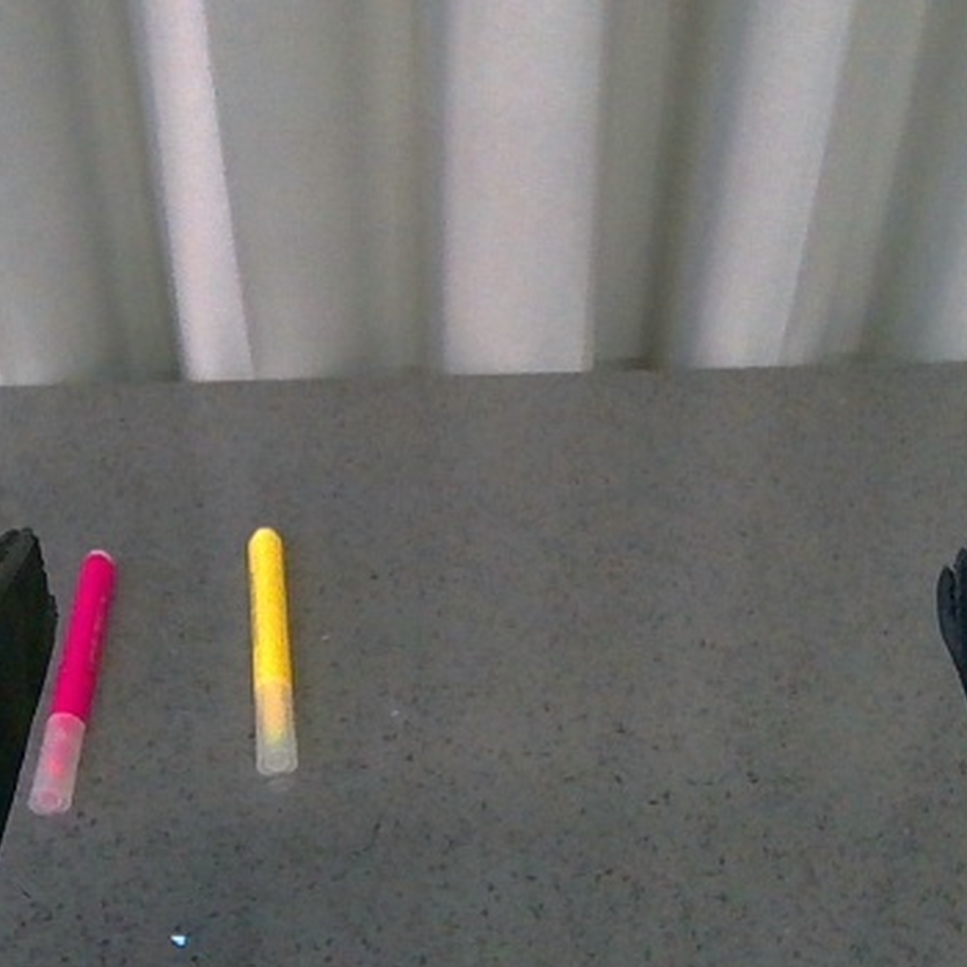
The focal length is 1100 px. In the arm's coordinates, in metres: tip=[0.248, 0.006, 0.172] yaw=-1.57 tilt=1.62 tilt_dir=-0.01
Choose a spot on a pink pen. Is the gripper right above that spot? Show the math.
Pink pen: at (53, 778)
Going straight down, the gripper lands: below the picture
Error right in the picture ≈ -0.141 m
Error up in the picture ≈ 0.208 m
Picture right, in the arm's axes = (cos(yaw), sin(yaw)) = (cos(-1.57), sin(-1.57)) = (0.001, -1.000)
Picture up, in the arm's axes = (-sin(yaw), cos(yaw)) = (1.000, 0.001)
Move = error right × picture right + error up × picture up = -0.141 × (0.001, -1.000) + 0.208 × (1.000, 0.001) = (0.208, 0.141) m
New position = tip + move = (0.248, 0.006) + (0.208, 0.141) = (0.456, 0.147) m
Distance to move = √(0.208² + 0.141²) = 0.251 m
Lined up (within 0.02 m)? 0.251 ≥ 0.02, so no
